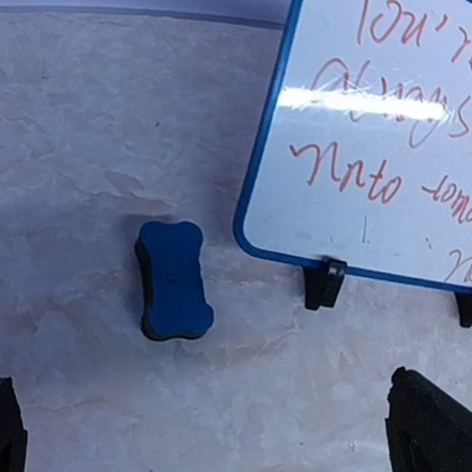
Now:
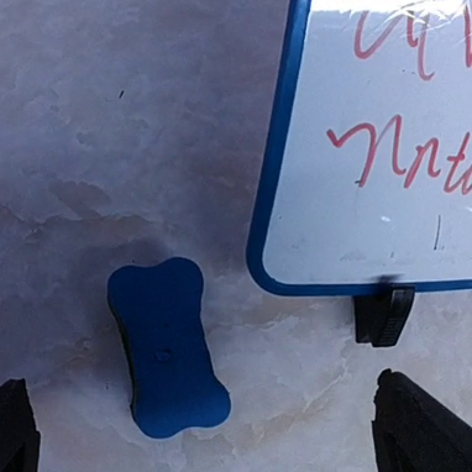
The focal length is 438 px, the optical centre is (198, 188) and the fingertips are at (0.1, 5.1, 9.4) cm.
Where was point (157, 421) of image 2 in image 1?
[161, 321]
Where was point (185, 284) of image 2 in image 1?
[191, 237]
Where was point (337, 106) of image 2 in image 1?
[297, 131]
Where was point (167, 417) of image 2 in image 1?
[168, 319]
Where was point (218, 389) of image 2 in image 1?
[206, 308]
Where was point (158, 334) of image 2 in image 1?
[170, 264]
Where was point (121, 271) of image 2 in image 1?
[150, 223]
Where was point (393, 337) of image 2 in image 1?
[330, 300]
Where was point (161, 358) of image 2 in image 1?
[170, 278]
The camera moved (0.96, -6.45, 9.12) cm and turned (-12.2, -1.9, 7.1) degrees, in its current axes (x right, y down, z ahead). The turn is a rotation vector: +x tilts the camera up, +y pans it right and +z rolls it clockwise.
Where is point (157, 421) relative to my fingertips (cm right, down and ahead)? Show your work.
Match in image 1: (161, 321)
Lens distortion: too large to triangulate
Estimated depth ≈ 14.8 cm
Right of the camera ≈ -1.6 cm
Down from the camera ≈ 8.8 cm
From the fingertips = (right, down, depth) − fingertips = (-1.6, 8.8, 14.8) − (0.1, 5.1, 9.4) = (-1.7, 3.7, 5.4) cm
If I closed now, would that point be between the fingertips? no
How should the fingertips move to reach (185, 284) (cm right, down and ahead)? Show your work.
Match in image 1: (191, 237)
Lens distortion: small
With the camera's turn undone = (191, 237) rotated by (12.2, 1.9, -7.1) degrees = (206, 143)
Parallax in y = 143 − 284 = -141 px
Pixels from centre = 143 − 188 = -45 px
Depth = (focal length × move down − pixels from centre × move ahead) ÷ parallax = (438 × (-6.45) − (-45) × 9.12) ÷ (-141) = (-2825.1 − (-410.4)) ÷ (-141) = -2414.7 ÷ (-141) = 17.1 cm
Right of the camera = (x − centre x) × depth ÷ focal length = (185 − 198) × 17.1 ÷ 438 = -0.5 cm
Down from the camera = (y − centre y) × depth ÷ focal length = (284 − 188) × 17.1 ÷ 438 = 3.7 cm
From the fingertips = (right, down, depth) − fingertips = (-0.5, 3.7, 17.1) − (0.1, 5.1, 9.4) = (-0.6, -1.4, 7.7) cm
If I closed now, would that point be between the fingertips? no
